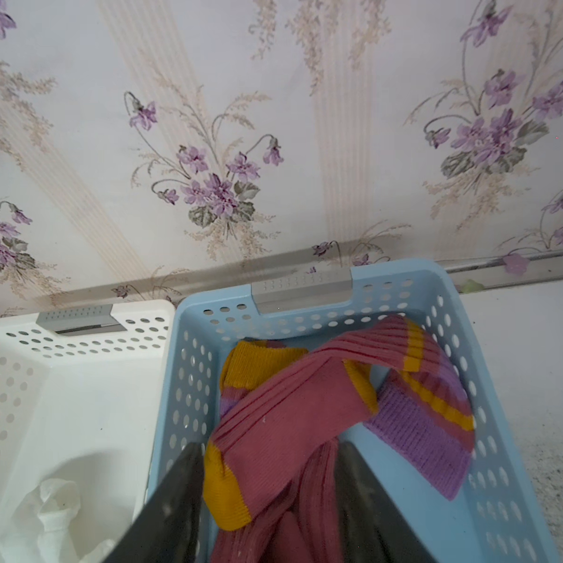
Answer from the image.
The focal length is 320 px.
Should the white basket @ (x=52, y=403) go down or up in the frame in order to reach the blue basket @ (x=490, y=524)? down
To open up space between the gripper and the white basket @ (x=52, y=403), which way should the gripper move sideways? right
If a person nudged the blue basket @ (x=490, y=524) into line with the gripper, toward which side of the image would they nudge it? left
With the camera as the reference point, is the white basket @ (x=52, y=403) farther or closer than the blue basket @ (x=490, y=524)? farther
